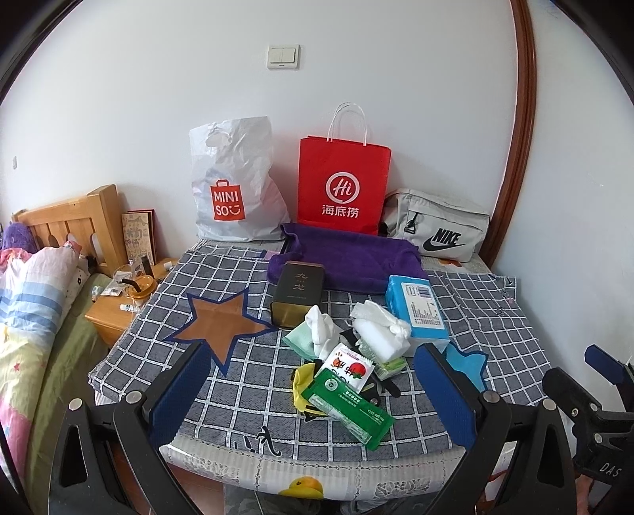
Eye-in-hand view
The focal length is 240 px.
Q1. depth check: the spot at (268, 399) vs the spot at (156, 96), which is farther
A1. Probably the spot at (156, 96).

Q2. How far is the spot at (419, 159) from where the picture was taken? A rough figure will do.
A2. I'd say 64 cm.

Q3. Which is nearer to us in this shot, the spot at (135, 138) or the spot at (111, 234)?
A3. It looks like the spot at (135, 138) is nearer.

Q4. What distance separates the spot at (515, 222) from the camera? A rough figure will do.
A4. Looks like 64 cm.

Q5. Could you work out the distance between the spot at (111, 234) and the spot at (329, 260)? A rough figure will do.
A5. My estimate is 82 cm.

Q6. Distance of the spot at (329, 260) from the lens? A rough figure will do.
A6. Roughly 59 cm.

Q7. Estimate, in the real 3D scene, the distance from the spot at (156, 96) to the spot at (135, 138). A rough figure will do.
A7. 17 cm

